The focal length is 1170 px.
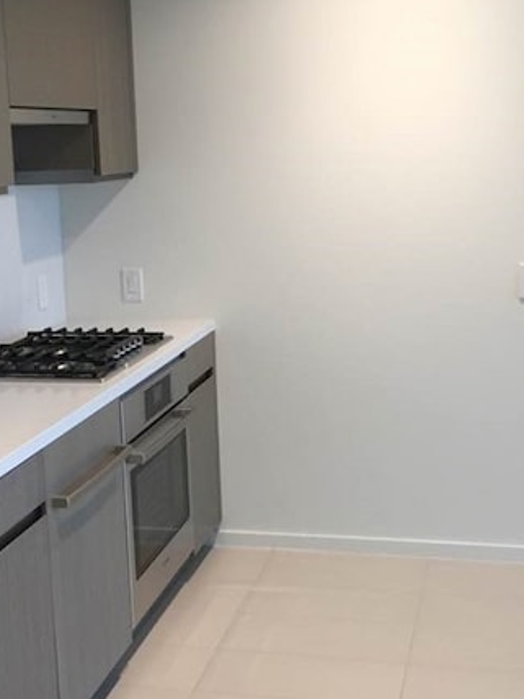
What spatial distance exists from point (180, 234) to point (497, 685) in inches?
77.2

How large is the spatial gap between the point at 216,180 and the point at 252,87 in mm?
348

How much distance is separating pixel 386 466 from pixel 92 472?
159 cm

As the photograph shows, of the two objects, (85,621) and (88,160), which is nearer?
(85,621)

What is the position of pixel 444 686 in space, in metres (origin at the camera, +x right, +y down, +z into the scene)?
(0.52, 0.97, 3.36)

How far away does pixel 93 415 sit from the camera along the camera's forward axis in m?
3.08

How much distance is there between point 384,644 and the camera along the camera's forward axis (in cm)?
365

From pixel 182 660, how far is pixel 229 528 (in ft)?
3.36

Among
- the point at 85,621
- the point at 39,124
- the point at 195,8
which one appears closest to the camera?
the point at 85,621

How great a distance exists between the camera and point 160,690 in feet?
11.0

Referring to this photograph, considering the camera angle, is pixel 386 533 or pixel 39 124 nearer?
pixel 39 124

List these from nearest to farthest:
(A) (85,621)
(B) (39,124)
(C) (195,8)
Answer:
(A) (85,621), (B) (39,124), (C) (195,8)

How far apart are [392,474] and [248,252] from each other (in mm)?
974

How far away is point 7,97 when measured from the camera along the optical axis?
10.3 ft

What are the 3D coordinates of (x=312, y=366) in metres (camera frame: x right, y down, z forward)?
(0.18, 0.06, 4.34)

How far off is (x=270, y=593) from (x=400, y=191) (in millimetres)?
1471

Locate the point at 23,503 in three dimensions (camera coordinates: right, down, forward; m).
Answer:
(-0.54, 0.35, 2.62)

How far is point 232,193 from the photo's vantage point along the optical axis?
4287mm

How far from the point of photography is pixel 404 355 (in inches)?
168

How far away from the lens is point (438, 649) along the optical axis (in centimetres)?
361

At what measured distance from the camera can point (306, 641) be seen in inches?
145

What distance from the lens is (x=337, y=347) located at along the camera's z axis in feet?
14.1
